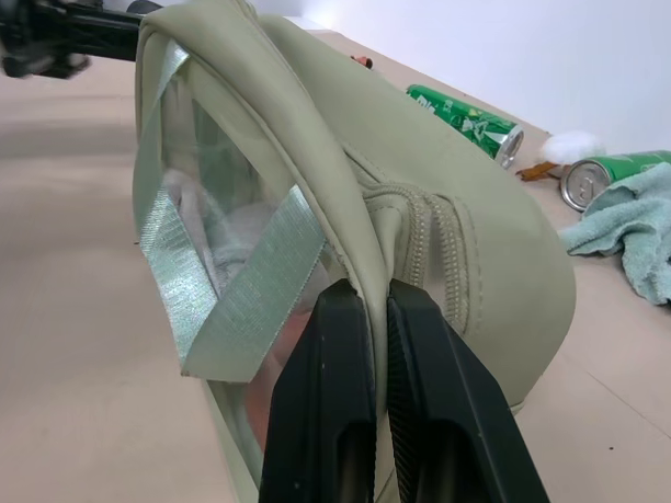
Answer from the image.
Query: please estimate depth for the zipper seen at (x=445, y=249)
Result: 105 mm.
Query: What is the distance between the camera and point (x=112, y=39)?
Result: 279 mm.
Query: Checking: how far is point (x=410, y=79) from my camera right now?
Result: 730 mm.
